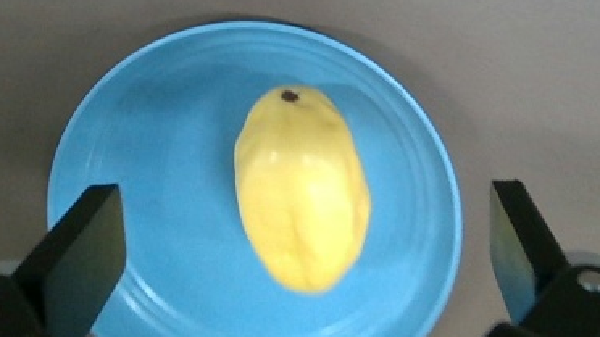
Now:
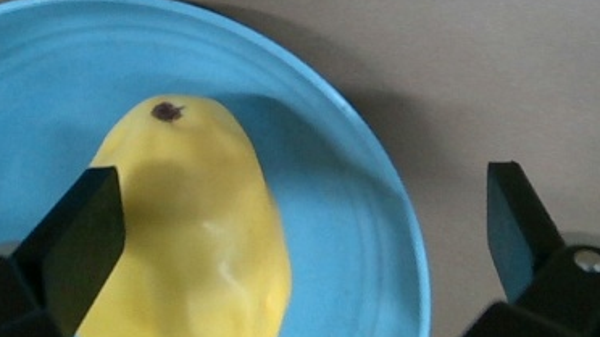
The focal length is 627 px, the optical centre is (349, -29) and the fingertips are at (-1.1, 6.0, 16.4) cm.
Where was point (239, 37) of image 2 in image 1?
[328, 47]
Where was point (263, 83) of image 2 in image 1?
[345, 76]
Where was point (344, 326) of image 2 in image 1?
[403, 239]
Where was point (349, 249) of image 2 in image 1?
[406, 186]
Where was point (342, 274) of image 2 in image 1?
[402, 203]
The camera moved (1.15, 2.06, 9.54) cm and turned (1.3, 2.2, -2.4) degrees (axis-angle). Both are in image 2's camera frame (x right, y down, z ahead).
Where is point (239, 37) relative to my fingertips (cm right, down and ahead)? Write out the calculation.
Match in image 1: (328, 47)
Lens distortion: small
Corrected for the turn = (328, 47) rotated by (-1.3, -2.2, 2.4) degrees = (300, 60)
Disparity in x = 300 - 239 = 61 px
Pixels from centre = 300 - 349 = -49 px
Depth = (focal length * move right - pixels from centre * move ahead) / disparity = (627 * 1.15 - (-49) * 9.54) / 61 = (721.05 - (-467.46)) / 61 = 1188.51 / 61 = 19.5 cm
Right of the camera = (x - centre x) * depth / focal length = (239 - 349) * 19.5 / 627 = -3.4 cm
Down from the camera = (y - centre y) * depth / focal length = (37 - (-29)) * 19.5 / 627 = 2.1 cm
From the fingertips = (right, down, depth) - fingertips = (-3.4, 2.1, 19.5) - (-1.1, 6.0, 16.4) = (-2.3, -3.9, 3.1) cm
Between the fingers? no
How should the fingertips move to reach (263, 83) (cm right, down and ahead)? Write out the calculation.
Match in image 1: (345, 76)
Lens distortion: small
Corrected for the turn = (345, 76) rotated by (-1.3, -2.2, 2.4) degrees = (316, 90)
Disparity in x = 316 - 263 = 53 px
Pixels from centre = 316 - 349 = -33 px
Depth = (focal length * move right - pixels from centre * move ahead) / disparity = (627 * 1.15 - (-33) * 9.54) / 53 = (721.05 - (-314.82)) / 53 = 1035.87 / 53 = 19.5 cm
Right of the camera = (x - centre x) * depth / focal length = (263 - 349) * 19.5 / 627 = -2.7 cm
Down from the camera = (y - centre y) * depth / focal length = (83 - (-29)) * 19.5 / 627 = 3.5 cm
From the fingertips = (right, down, depth) - fingertips = (-2.7, 3.5, 19.5) - (-1.1, 6.0, 16.4) = (-1.6, -2.5, 3.1) cm
Between the fingers? no
